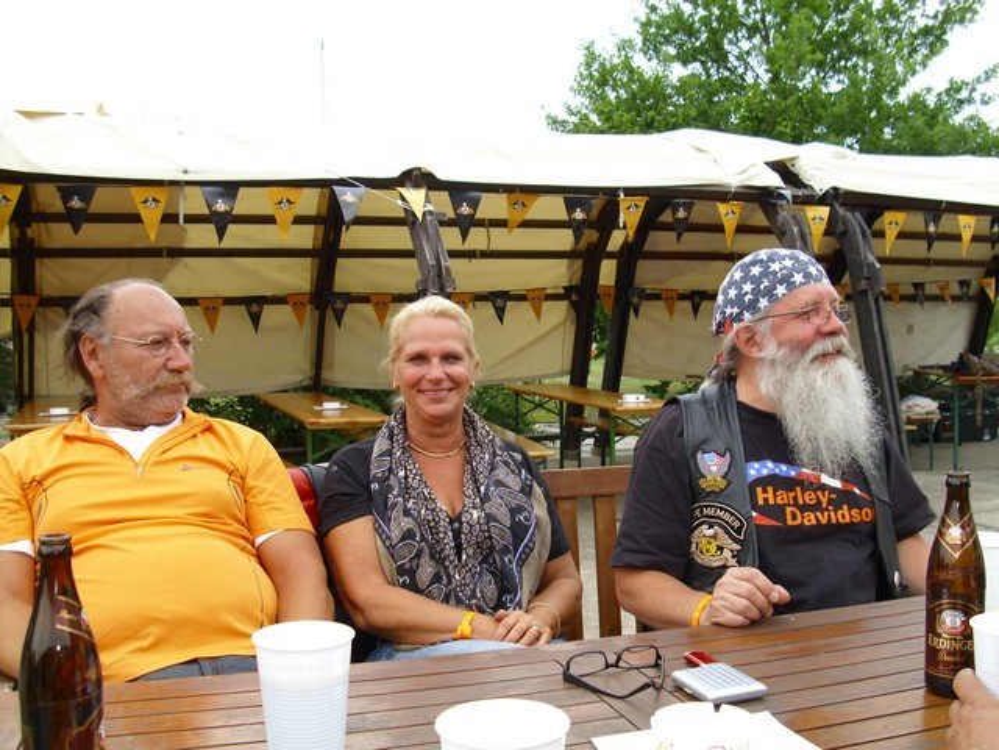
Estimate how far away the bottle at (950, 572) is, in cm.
121.7
